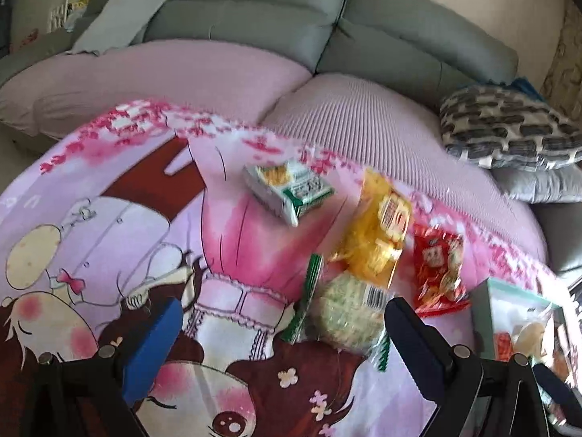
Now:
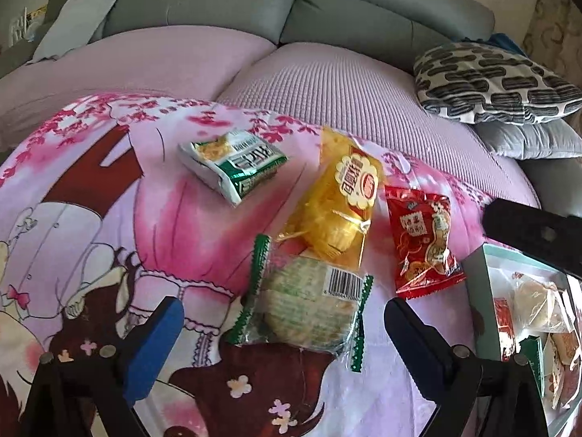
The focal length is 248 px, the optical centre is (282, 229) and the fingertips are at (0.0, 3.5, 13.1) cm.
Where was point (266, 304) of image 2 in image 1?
[320, 309]
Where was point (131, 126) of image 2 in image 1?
[190, 140]
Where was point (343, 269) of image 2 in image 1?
[377, 288]
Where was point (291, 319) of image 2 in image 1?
[338, 322]
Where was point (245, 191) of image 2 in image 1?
[300, 215]
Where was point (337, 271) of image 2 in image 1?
[373, 288]
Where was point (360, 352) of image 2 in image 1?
[386, 355]
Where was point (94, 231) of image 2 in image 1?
[162, 232]
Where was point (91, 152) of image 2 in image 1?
[152, 157]
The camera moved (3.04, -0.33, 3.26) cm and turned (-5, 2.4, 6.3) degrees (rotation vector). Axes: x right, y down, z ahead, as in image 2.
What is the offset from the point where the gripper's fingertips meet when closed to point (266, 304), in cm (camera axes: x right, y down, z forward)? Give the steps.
Match in image 1: (320, 309)
Lens distortion: small
Without the rotation = (320, 309) rotated by (5, -2.4, -6.3) degrees = (316, 281)
Disparity in x = 316 − 266 = 50 px
Pixels from centre = 316 − 282 = 34 px
Depth = (focal length × move right − pixels from centre × move ahead) ÷ disparity = (248 × 3.04 − 34 × 3.26) ÷ 50 = (753.92 − 110.84) ÷ 50 = 643.08 ÷ 50 = 12.9 cm
Right of the camera = (x − centre x) × depth ÷ focal length = (266 − 282) × 12.9 ÷ 248 = -0.8 cm
Down from the camera = (y − centre y) × depth ÷ focal length = (304 − 229) × 12.9 ÷ 248 = 3.9 cm
From the fingertips = (right, down, depth) − fingertips = (-0.8, 3.9, 12.9) − (0.0, 3.5, 13.1) = (-0.8, 0.4, -0.2) cm
Between the fingers? yes
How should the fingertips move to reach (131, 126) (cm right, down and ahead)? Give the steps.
Match in image 1: (190, 140)
Lens distortion: too large to triangulate
Depth by eye ≈ 20.6 cm
Right of the camera ≈ -15.6 cm
Down from the camera ≈ -10.7 cm
From the fingertips = (right, down, depth) − fingertips = (-15.6, -10.7, 20.6) − (0.0, 3.5, 13.1) = (-15.6, -14.2, 7.5) cm
Between the fingers? no
